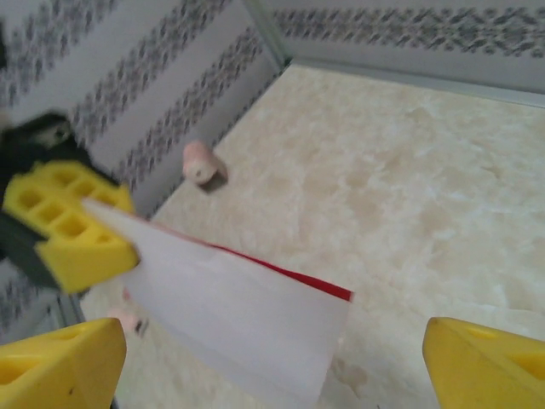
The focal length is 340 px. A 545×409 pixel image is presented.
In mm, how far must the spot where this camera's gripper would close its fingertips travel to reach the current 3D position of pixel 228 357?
90

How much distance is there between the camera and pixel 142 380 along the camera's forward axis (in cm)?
51.3

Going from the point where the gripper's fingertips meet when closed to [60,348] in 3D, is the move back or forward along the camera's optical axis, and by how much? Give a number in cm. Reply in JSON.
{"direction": "back", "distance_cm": 2.1}

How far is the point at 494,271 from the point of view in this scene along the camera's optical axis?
367mm

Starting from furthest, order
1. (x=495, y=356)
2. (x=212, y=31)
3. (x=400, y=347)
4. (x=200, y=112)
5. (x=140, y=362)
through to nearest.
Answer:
(x=200, y=112)
(x=212, y=31)
(x=140, y=362)
(x=400, y=347)
(x=495, y=356)

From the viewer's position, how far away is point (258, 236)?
1.825 ft

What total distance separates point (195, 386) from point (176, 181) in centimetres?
48.3

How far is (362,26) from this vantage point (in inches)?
23.77

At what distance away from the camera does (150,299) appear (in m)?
0.180

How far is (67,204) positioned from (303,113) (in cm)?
56.8

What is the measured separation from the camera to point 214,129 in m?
0.819

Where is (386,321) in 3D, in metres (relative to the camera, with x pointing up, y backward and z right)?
(-0.134, -0.393, 0.134)

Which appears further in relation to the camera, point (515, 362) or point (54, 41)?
point (54, 41)

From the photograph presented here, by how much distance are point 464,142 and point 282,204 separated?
11.27 inches

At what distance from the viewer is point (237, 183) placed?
653 mm

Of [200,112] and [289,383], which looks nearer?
[289,383]

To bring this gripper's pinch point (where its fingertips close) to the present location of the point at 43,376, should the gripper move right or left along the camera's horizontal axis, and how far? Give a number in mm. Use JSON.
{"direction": "left", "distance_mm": 44}

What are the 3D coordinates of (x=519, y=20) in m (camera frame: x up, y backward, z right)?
(0.237, -0.419, 0.312)

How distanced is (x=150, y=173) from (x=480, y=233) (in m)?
0.651

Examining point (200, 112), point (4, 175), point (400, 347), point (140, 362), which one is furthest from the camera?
point (200, 112)

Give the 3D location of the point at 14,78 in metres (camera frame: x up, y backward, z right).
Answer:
(0.214, -0.550, -0.428)

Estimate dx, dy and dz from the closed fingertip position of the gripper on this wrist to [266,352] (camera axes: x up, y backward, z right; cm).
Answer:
(-3.1, -6.0, -0.4)

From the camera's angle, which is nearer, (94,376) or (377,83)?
(94,376)

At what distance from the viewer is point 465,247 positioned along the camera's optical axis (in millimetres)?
394

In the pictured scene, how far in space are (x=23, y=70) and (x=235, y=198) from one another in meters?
0.413

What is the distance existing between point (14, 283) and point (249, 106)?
645 mm

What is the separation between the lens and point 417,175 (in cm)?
47.5
